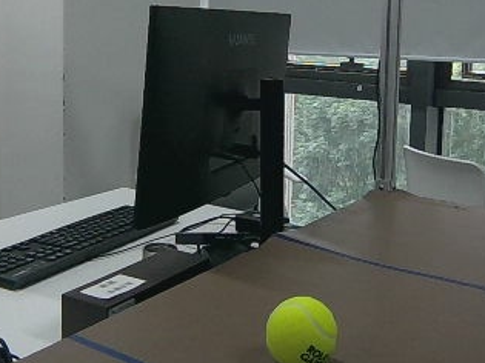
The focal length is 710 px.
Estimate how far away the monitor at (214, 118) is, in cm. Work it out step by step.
Real size ≈ 31.8 cm
Edge pixels: (209, 202), (221, 10)
Apparent size = √((221 - 209)² + (202 - 10)²) = 192 px
Distance = focal length · real size / apparent size = 710 · 31.8 / 192 = 117.6 cm
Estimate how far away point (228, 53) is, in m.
1.196
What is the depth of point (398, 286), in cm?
90.8
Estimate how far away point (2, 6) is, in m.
2.462
